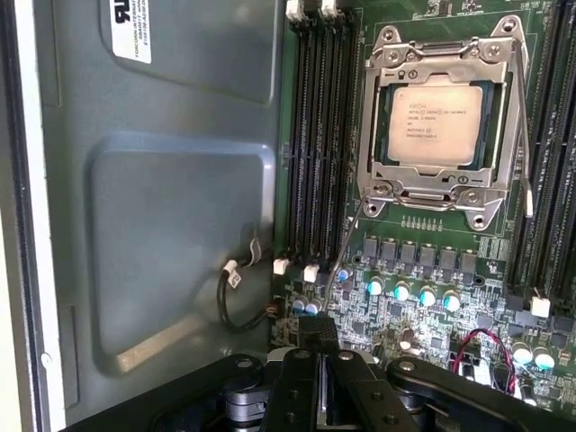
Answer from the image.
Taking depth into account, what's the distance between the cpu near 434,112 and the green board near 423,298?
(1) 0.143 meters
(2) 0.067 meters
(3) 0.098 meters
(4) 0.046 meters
3
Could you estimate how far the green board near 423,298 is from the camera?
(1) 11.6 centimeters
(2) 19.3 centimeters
2
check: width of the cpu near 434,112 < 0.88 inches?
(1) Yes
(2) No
2
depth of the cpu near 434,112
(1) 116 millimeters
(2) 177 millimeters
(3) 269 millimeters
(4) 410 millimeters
2
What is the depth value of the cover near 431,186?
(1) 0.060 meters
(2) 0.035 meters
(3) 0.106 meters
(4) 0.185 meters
4
